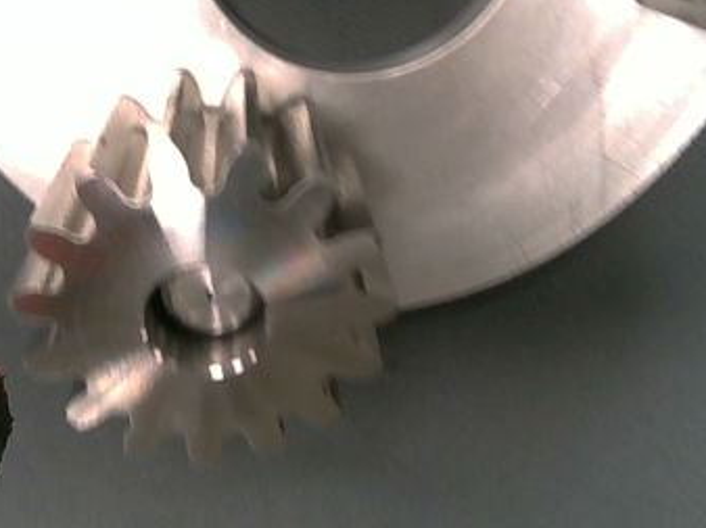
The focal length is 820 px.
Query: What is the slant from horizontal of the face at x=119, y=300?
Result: 8 degrees
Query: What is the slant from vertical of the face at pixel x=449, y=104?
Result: 88 degrees
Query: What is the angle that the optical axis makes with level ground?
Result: 60 degrees
